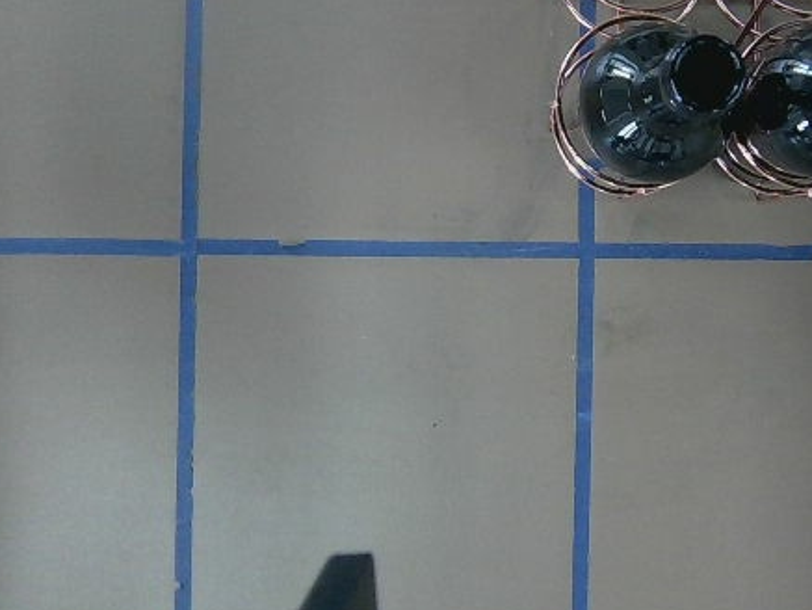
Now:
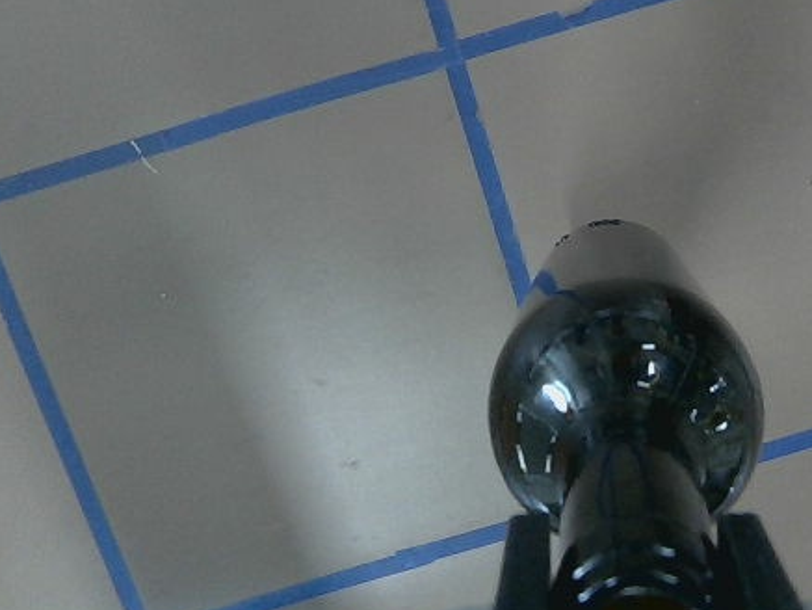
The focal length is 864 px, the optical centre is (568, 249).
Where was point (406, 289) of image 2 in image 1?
[95, 412]
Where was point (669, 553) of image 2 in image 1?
moved
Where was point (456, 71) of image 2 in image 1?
[188, 260]
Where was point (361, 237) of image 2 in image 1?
[75, 362]
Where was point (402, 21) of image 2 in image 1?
[160, 213]
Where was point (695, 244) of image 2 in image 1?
[332, 446]
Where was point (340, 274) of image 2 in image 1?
[49, 385]
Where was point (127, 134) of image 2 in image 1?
out of view
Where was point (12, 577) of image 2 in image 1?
out of view
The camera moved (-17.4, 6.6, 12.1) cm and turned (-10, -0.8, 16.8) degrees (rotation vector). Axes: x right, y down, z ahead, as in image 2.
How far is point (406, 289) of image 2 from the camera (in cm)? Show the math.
Same point in image 1: (95, 412)
Lens distortion: small
Without the rotation = (95, 412) rotated by (10, 0.8, -16.8) degrees = (167, 383)
Shift in x = 167 - 406 = -239 px
Pixels from centre = 167 - 568 = -401 px
Depth = (focal length * move right - pixels from centre * move ahead) / shift = (864 * (-17.4) - (-401) * 12.1) / (-239) = (-15033.6 - (-4852.1)) / (-239) = -10181.5 / (-239) = 42.6 cm
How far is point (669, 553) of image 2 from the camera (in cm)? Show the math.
Same point in image 1: it moved, so can't triangulate
Estimated depth ~ 13.4 cm
